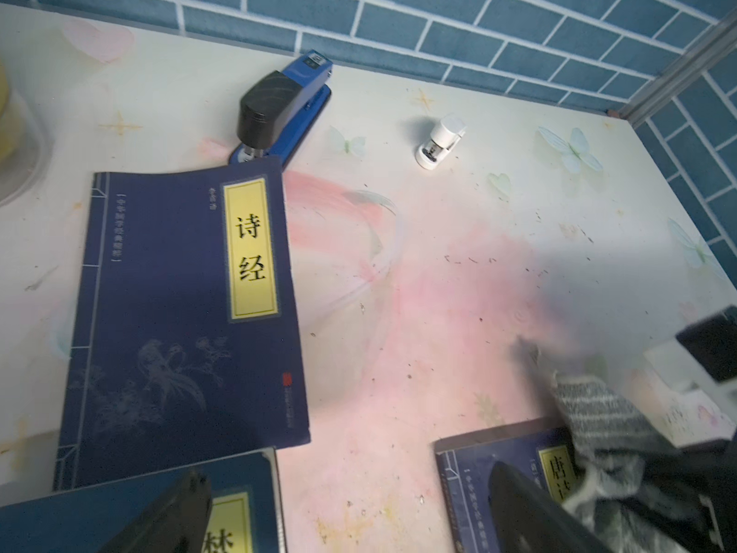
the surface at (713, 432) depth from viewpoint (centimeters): 34
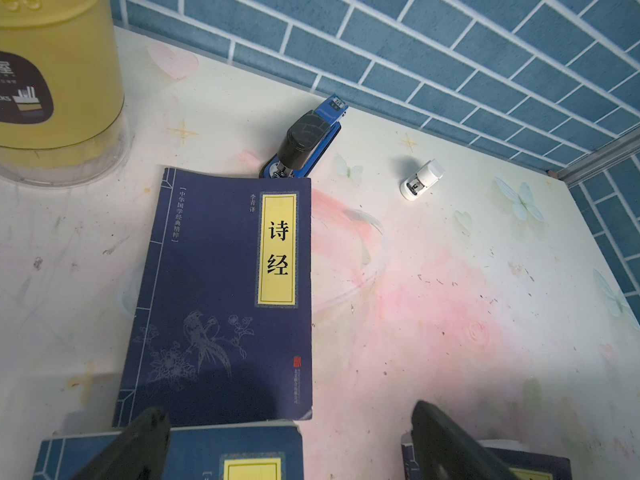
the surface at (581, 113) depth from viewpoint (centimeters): 53
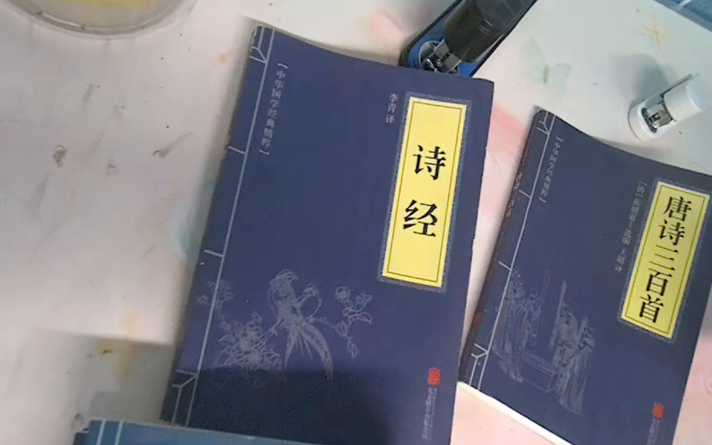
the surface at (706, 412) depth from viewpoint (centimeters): 34
